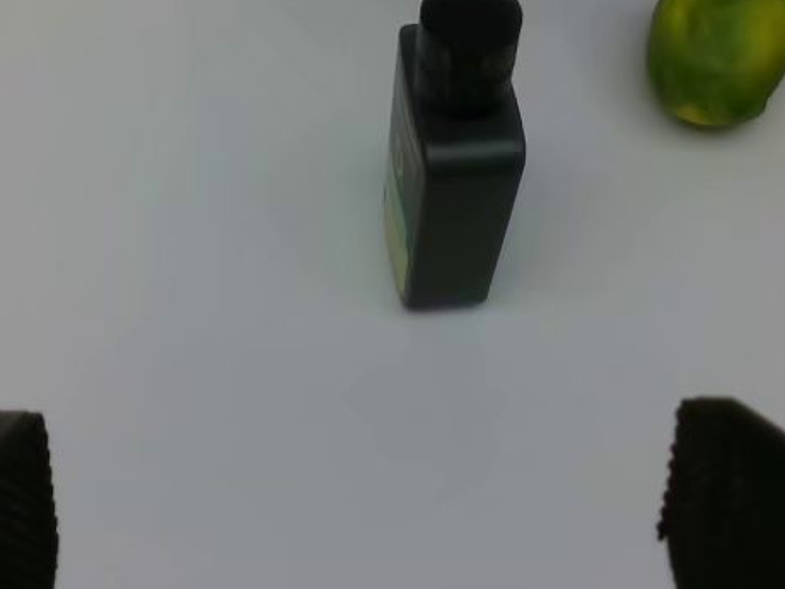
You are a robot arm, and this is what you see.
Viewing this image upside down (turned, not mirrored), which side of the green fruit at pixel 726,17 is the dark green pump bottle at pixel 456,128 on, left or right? Right
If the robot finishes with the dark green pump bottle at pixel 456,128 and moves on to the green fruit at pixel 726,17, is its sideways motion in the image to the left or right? Right
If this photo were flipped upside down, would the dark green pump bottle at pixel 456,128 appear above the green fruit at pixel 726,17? Yes
